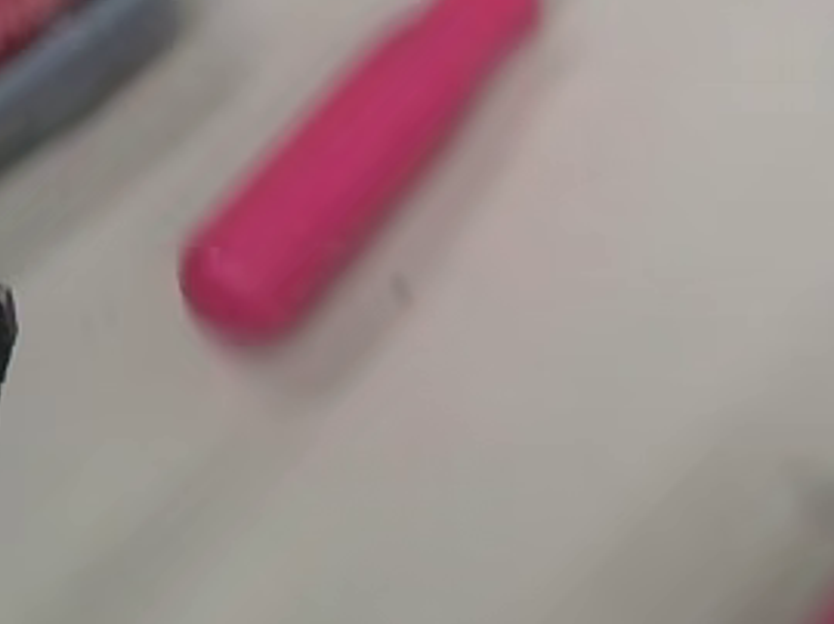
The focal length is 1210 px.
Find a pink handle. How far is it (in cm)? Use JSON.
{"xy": [298, 220], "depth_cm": 19.9}
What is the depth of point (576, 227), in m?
0.217
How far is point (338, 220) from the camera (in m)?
0.200
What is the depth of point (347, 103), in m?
0.209
